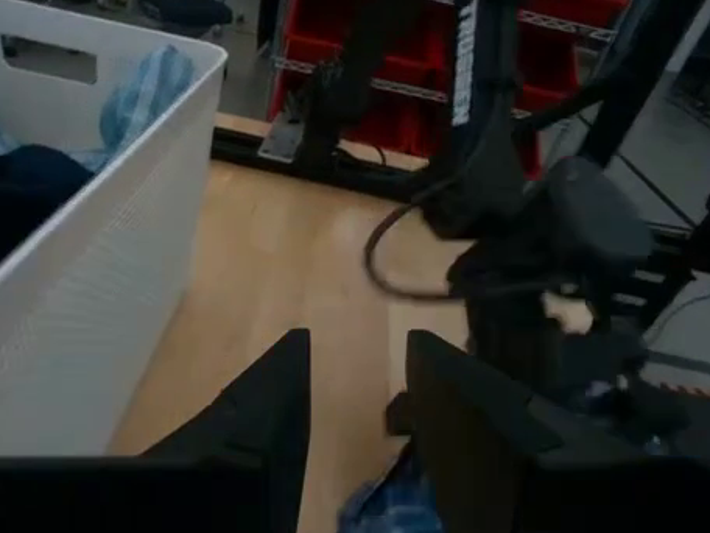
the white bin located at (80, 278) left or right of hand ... left
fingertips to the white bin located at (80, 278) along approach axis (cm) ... 9
